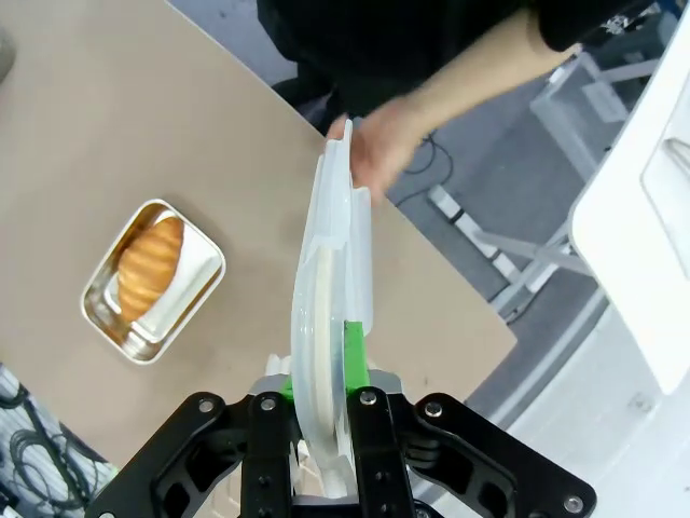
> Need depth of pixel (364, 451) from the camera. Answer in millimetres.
85 millimetres
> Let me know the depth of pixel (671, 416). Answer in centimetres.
104.5 centimetres
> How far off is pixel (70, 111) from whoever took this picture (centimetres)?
43.8 centimetres
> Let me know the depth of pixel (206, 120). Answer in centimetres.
45.7 centimetres
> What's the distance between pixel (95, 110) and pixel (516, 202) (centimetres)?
146.2 centimetres
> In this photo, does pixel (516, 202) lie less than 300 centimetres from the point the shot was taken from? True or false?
True
